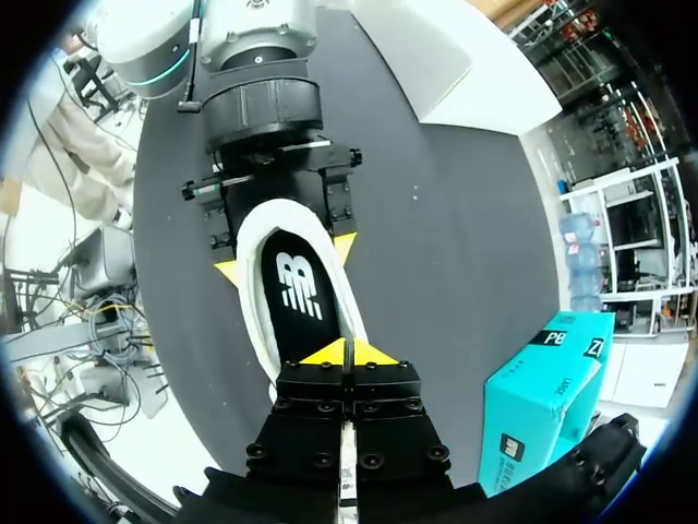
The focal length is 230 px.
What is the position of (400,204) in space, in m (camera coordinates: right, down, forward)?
(0.059, -0.063, 0.266)

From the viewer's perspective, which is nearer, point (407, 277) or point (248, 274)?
point (248, 274)

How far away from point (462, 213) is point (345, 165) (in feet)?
0.661

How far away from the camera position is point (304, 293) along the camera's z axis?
0.603 ft

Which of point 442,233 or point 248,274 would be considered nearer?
point 248,274

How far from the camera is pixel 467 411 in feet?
0.882

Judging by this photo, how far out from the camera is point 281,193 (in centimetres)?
23.0

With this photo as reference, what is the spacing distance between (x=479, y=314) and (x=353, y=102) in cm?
34.4

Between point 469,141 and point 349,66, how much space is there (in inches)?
9.16

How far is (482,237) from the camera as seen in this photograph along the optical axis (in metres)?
0.298

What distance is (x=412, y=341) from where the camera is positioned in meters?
0.253

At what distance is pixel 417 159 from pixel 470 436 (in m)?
0.454

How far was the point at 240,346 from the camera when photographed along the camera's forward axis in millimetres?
205

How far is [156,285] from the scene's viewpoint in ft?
0.609

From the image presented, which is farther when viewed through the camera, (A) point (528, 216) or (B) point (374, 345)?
(A) point (528, 216)

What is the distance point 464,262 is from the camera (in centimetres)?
28.3

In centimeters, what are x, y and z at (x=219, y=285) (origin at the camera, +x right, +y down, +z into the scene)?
(-13.2, 2.8, 20.6)
